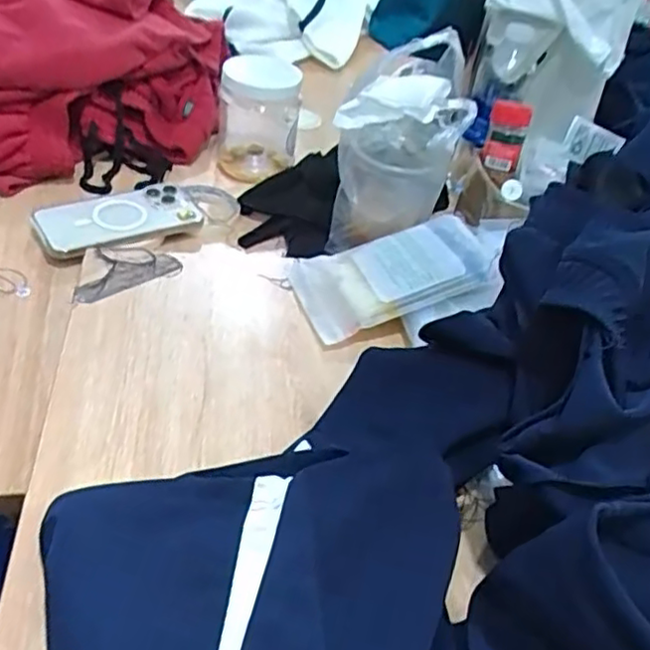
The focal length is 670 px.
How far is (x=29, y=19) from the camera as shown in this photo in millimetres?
732

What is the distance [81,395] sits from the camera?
1.605 ft

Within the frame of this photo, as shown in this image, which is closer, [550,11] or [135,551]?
[135,551]

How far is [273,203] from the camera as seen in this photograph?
765mm

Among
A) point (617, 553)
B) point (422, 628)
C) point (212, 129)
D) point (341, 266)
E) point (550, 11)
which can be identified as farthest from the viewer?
point (212, 129)

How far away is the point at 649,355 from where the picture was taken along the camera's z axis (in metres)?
0.403

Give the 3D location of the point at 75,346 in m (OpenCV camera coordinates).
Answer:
(-0.196, 0.017, 0.526)

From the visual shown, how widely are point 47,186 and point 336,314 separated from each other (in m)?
0.383

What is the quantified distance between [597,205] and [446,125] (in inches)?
8.29

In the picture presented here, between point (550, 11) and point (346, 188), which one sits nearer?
point (346, 188)

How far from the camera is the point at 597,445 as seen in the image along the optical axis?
37.4 cm

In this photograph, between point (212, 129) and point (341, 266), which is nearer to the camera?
point (341, 266)

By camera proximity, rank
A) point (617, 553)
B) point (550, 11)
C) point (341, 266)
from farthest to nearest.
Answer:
point (550, 11) > point (341, 266) > point (617, 553)

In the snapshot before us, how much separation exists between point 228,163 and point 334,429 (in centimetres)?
46.9

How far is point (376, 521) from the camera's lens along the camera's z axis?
0.404 m

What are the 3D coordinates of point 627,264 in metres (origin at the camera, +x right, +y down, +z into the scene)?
(0.182, -0.036, 0.406)

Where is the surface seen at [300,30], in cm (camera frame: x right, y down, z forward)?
(-3.8, -46.4, 107.6)

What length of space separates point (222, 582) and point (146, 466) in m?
0.112

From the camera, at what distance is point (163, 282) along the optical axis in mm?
600

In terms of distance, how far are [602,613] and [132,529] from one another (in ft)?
0.847

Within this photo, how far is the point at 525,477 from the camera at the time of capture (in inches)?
14.77

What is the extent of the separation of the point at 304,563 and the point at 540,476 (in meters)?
0.146

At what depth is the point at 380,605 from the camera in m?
0.371
